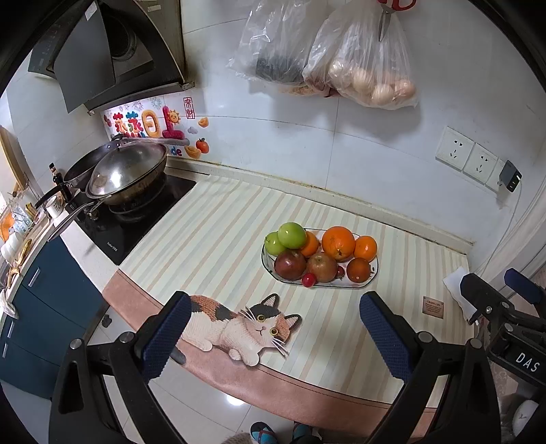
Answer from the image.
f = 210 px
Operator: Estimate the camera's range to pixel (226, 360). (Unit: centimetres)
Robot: Roughly 34.0 cm.
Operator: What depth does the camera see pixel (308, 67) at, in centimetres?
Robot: That's 27.5 cm.
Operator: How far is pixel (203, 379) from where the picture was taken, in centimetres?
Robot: Approximately 31.7 cm.
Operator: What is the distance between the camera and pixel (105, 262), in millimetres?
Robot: Somewhere near 475 mm.
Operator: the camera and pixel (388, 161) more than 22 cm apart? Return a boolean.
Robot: true
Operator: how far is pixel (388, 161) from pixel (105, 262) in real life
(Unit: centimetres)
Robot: Best guess: 84.3 cm.
